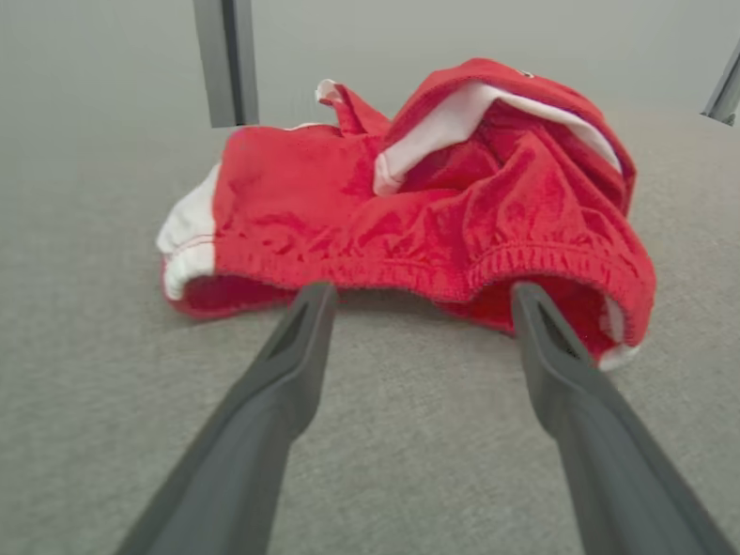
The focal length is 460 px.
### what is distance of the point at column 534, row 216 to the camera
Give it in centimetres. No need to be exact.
17 cm

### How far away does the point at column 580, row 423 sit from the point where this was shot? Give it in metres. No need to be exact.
0.07 m

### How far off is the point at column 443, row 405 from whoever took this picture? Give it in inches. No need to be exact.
7 in

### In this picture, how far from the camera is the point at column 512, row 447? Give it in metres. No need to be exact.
0.16 m

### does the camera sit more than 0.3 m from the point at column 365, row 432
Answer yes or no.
no

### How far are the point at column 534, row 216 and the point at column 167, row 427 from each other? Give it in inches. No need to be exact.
6 in

